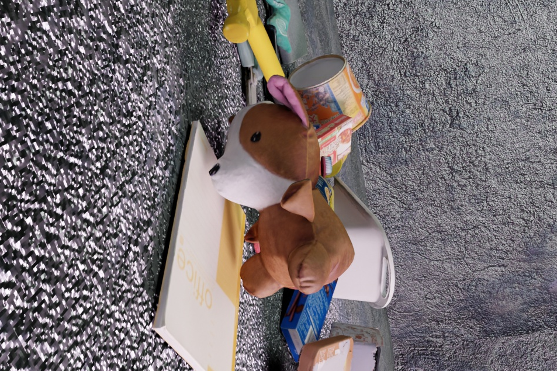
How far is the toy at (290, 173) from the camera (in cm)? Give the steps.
Edge pixels: (268, 80), (334, 281)
Real size ≈ 20.3 cm
Size in pixels = √((334 − 268)² + (281 − 80)²) = 212 px
Focal length ≈ 540 px
Depth = focal length × real size / size in pixels = 540 × 20.3 / 212 = 51.7 cm
